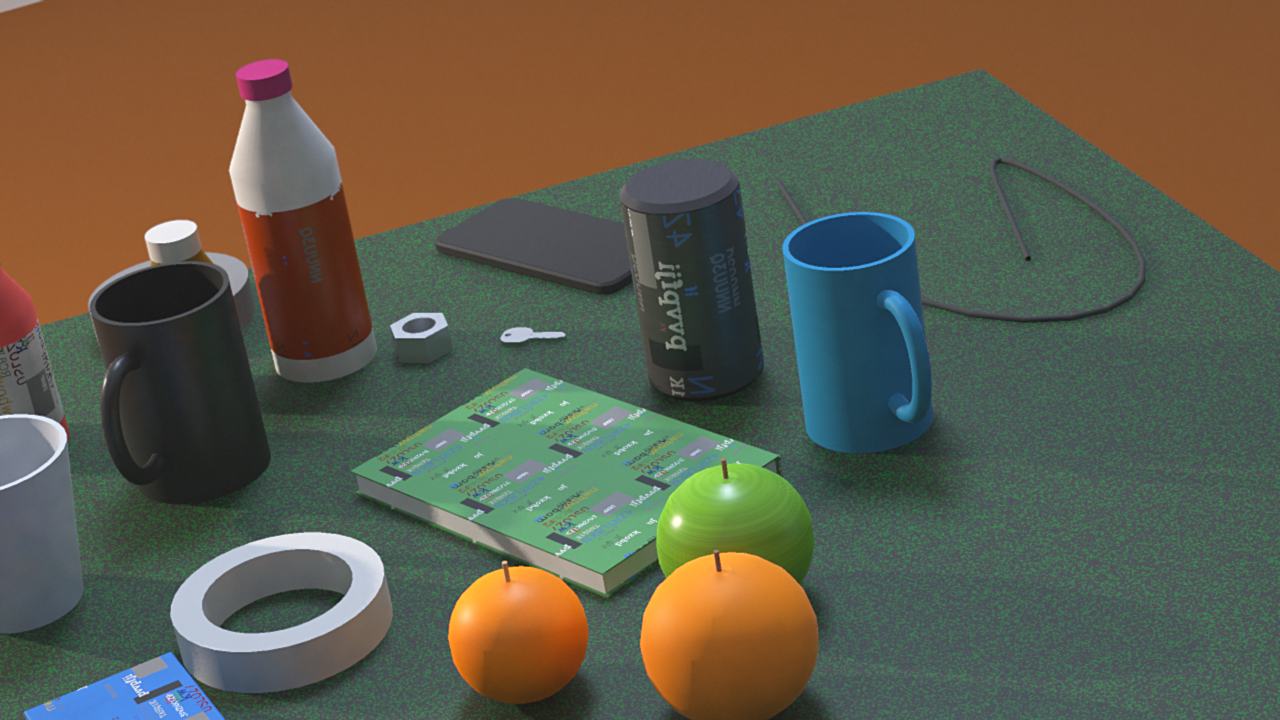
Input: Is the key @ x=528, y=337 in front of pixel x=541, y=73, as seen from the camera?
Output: yes
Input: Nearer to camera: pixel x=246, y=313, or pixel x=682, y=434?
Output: That would be pixel x=682, y=434.
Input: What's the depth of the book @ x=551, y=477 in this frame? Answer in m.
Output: It's roughly 1.39 m from the lens.
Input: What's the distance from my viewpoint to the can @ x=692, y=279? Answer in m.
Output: It's roughly 1.43 m from the lens.
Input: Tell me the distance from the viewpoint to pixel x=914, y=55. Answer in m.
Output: That's 4.00 m.
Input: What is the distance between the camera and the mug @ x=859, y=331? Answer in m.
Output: The depth is 1.36 m.
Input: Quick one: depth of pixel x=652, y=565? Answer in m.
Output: Roughly 1.33 m from the viewpoint.
